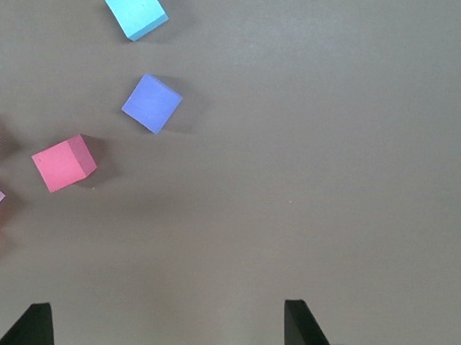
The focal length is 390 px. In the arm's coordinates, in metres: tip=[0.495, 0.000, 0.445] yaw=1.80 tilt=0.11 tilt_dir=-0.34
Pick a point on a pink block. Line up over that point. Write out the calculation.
Pink block: pixel (65, 163)
Spot straight below the gripper: (202, 143)
Error right in the image ~ -0.192 m
Error up in the image ~ -0.018 m
Image right, in the arm's axes = (cos(yaw), sin(yaw)) = (cos(1.80), sin(1.80)) = (-0.227, 0.974)
Image up, in the arm's axes = (-sin(yaw), cos(yaw)) = (-0.974, -0.227)
Move = error right * image right + error up * image up = -0.192 * (-0.227, 0.974) + (-0.018) * (-0.974, -0.227) = (0.061, -0.183) m
Target = tip + move = (0.495, 0.000) + (0.061, -0.183) = (0.556, -0.183) m
Distance to move = sqrt(0.061**2 + (-0.183)**2) = 0.193 m
Already lined up (within 0.02 m)? 0.193 >= 0.02, so no
